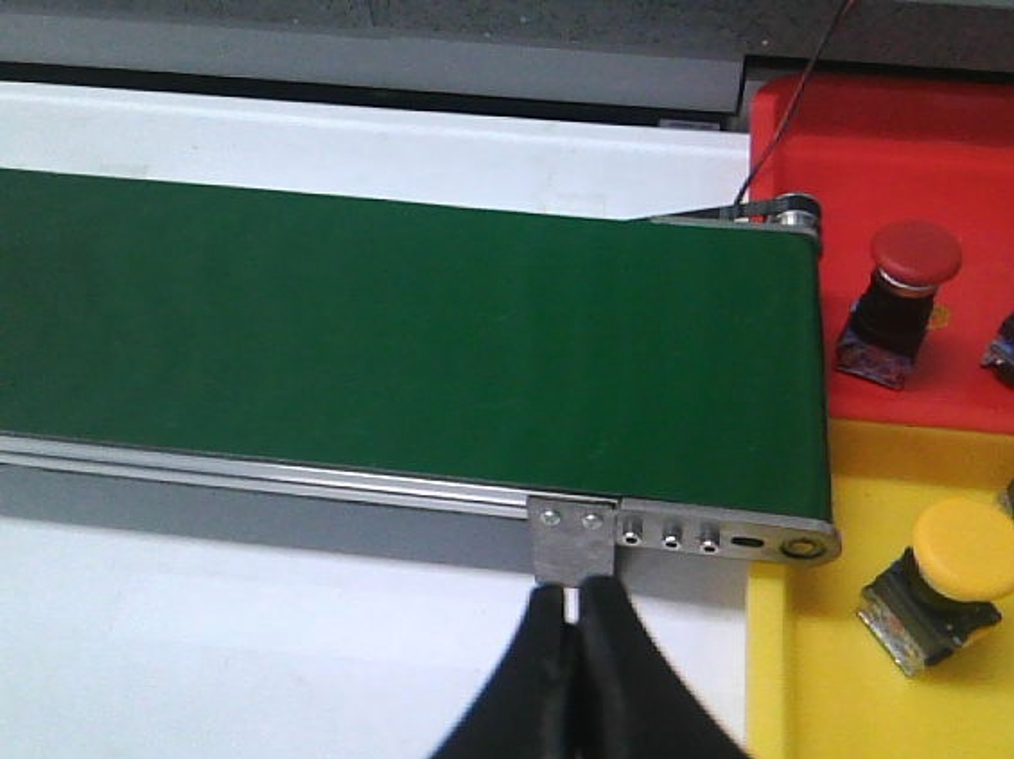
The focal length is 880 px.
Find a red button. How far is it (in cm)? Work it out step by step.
Location: (916, 252)
Edge pixels: (873, 253), (961, 253)
Span in pixels = 961 - 873 = 88 px
Physical span ~ 3.6 cm
Depth = focal length * physical span / span in pixels = 880 * 3.6 / 88 = 36.0 cm
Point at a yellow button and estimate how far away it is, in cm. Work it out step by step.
Location: (971, 548)
Edge pixels: (970, 499), (970, 600)
Span in pixels = 600 - 499 = 101 px
Physical span ~ 3.5 cm
Depth = focal length * physical span / span in pixels = 880 * 3.5 / 101 = 30.5 cm
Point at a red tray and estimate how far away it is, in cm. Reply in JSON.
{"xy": [1011, 165], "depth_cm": 52.4}
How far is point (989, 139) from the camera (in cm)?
52.5
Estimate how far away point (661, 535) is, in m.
0.322
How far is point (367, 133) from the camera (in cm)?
56.3
